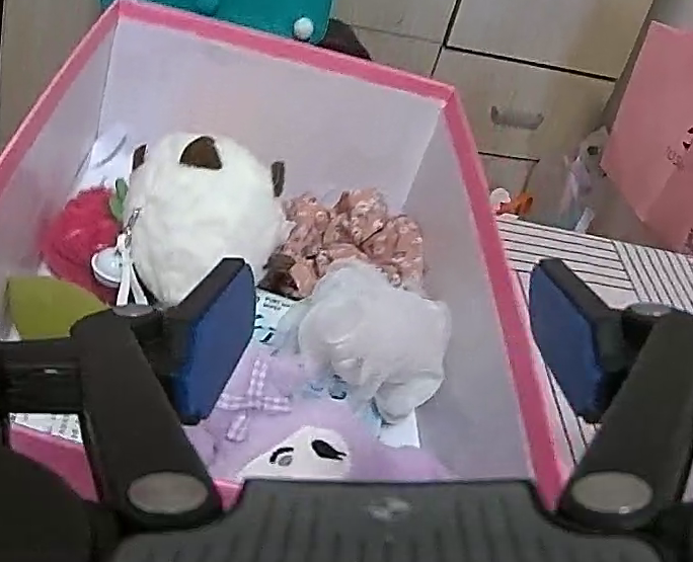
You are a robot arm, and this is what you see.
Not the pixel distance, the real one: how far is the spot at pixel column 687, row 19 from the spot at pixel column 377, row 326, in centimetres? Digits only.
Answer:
104.7
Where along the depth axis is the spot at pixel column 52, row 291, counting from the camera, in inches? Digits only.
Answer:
12.3
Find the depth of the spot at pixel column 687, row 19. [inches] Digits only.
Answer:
43.2
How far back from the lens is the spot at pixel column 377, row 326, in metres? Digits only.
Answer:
0.316
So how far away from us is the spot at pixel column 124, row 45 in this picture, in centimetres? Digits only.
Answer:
40.3
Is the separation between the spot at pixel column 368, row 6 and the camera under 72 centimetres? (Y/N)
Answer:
N
